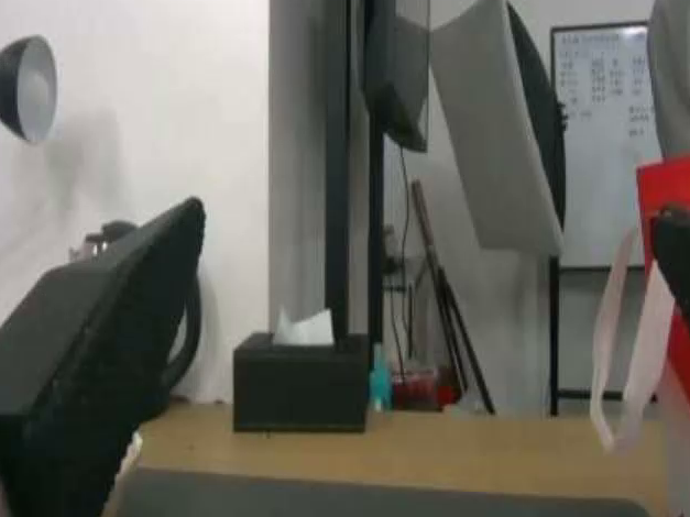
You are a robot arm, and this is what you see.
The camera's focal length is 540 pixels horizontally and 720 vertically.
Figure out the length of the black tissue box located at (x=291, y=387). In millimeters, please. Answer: Best guess, 202 millimeters.
